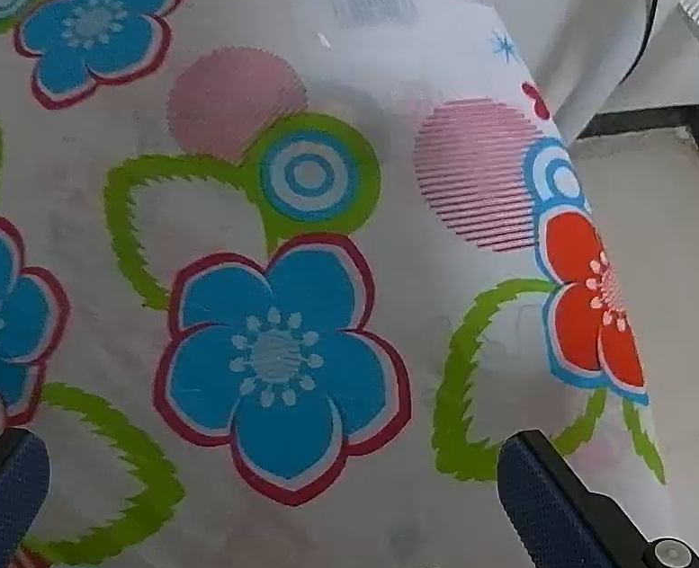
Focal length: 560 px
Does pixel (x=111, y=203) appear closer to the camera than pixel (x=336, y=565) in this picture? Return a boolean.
false
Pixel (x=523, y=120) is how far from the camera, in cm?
20.9
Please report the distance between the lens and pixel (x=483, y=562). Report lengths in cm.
15.9
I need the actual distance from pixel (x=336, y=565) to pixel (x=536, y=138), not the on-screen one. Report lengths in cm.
17.1
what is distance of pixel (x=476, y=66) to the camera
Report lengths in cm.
21.5
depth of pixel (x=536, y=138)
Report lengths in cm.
20.7
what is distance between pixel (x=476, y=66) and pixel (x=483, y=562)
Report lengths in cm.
18.8
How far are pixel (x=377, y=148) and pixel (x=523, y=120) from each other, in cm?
6.3
